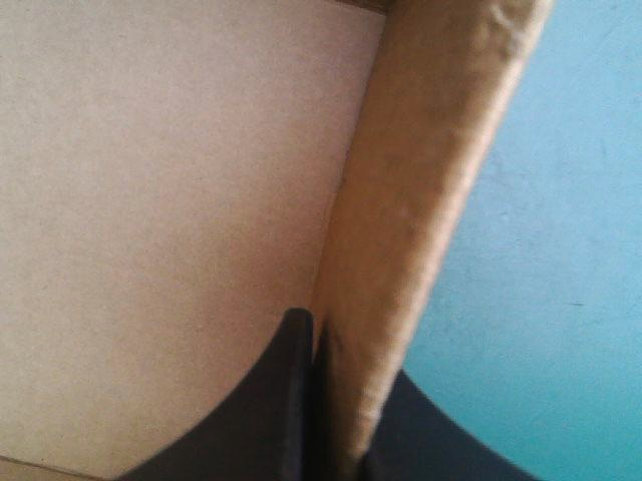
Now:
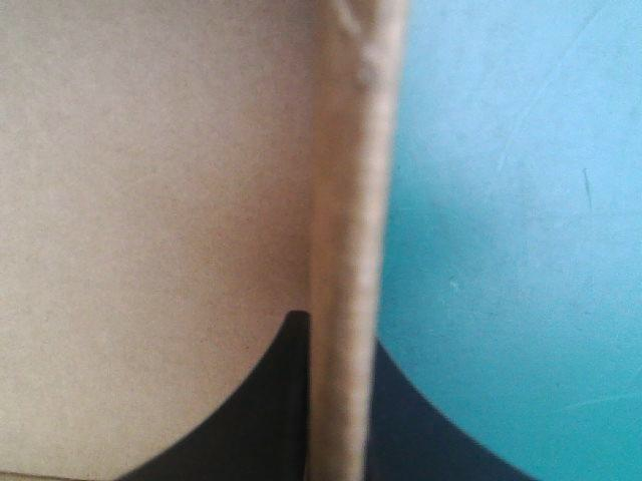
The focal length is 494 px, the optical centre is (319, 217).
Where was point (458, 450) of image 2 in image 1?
on the gripper
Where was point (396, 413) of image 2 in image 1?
on the gripper
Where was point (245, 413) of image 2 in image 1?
on the gripper
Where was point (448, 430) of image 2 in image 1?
on the gripper
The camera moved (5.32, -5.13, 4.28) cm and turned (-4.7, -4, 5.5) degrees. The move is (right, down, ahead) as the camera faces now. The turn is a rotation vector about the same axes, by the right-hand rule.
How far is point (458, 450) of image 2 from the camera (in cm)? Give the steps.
Match in image 1: it moves with the camera, so can't triangulate
Estimated depth: about 6.7 cm
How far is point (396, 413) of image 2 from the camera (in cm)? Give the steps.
Match in image 1: it moves with the camera, so can't triangulate
Estimated depth: about 7.7 cm
